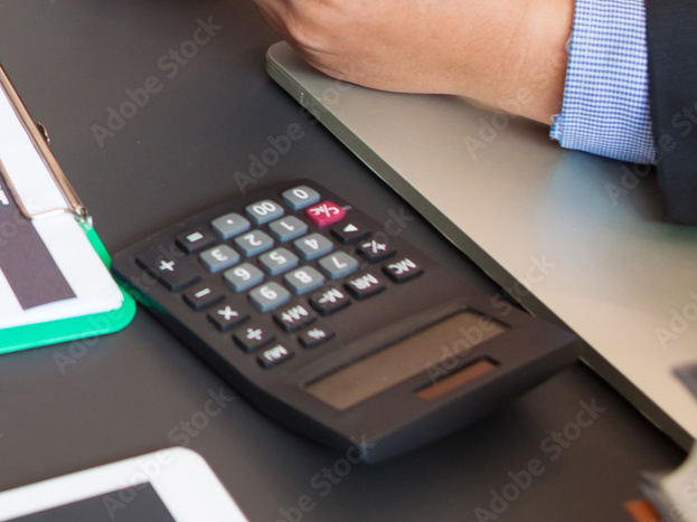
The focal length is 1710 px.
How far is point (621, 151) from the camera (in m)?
0.766
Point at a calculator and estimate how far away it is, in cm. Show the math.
Pixel: (338, 321)
Edge pixels: (123, 250), (533, 385)
Span in the image = √((533 - 123)² + (385 - 250)²) = 432 px
True span ≈ 16.8 cm
Depth = focal length · true span / span in the image = 1710 · 16.8 / 432 = 66.5 cm
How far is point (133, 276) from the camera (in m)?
0.678
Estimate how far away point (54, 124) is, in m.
0.751
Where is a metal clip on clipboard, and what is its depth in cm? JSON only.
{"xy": [30, 131], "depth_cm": 73.2}
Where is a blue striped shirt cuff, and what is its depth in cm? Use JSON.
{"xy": [608, 75], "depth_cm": 76.8}
